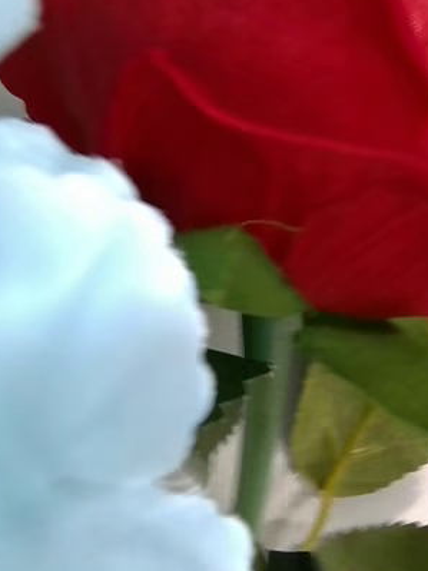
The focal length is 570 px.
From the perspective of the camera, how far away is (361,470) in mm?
120

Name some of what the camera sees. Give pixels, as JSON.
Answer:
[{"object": "stem", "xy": [255, 434]}, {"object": "blue bloom", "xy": [19, 434]}, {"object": "red flower", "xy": [307, 47]}]

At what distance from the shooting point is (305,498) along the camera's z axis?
0.395 feet

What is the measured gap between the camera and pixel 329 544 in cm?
12.0

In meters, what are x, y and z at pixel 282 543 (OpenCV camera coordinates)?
(0.015, 0.056, 0.120)

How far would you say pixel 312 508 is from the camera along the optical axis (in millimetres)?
121

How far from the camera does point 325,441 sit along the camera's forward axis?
0.391 feet

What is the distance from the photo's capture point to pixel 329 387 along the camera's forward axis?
0.386 ft

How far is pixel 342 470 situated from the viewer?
0.120 m

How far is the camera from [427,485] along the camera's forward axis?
0.123 m
